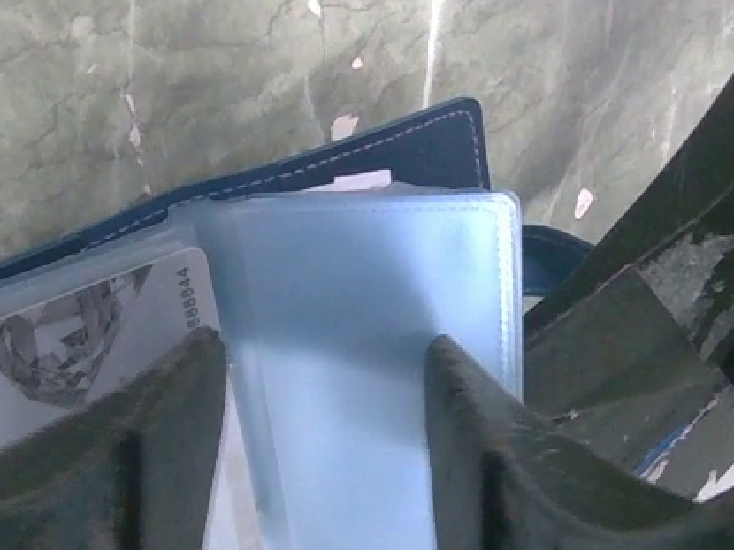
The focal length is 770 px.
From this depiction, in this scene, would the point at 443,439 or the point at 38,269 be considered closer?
the point at 443,439

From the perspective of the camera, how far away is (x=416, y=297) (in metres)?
0.137

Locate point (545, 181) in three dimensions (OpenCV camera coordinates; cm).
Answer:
(5.5, -2.9, 23.6)

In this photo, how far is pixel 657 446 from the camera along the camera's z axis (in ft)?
1.090

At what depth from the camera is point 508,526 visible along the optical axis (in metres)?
0.071

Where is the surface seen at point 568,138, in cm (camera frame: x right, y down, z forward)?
(6.3, -4.3, 23.8)

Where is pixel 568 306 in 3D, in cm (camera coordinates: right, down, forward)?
(4.0, 0.6, 15.1)

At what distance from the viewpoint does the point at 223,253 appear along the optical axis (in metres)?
0.150

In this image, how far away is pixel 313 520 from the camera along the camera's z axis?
0.168 metres

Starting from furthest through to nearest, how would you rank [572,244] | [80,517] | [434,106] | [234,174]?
[572,244], [434,106], [234,174], [80,517]

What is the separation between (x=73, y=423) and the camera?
0.315ft

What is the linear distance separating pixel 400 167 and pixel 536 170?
0.192 feet

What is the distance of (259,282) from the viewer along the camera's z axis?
149mm

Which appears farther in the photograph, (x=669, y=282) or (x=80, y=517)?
(x=669, y=282)

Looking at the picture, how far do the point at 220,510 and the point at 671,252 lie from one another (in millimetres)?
108

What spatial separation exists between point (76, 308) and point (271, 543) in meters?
0.075

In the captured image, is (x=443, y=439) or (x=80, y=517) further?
(x=443, y=439)

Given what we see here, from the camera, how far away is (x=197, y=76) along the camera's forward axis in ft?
0.498

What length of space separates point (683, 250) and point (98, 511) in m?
0.117

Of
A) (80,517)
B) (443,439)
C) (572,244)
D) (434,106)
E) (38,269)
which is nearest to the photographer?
(80,517)

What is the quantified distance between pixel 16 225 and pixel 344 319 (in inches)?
2.45

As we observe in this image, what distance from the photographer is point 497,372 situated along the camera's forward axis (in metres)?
0.139

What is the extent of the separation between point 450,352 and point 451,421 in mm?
22
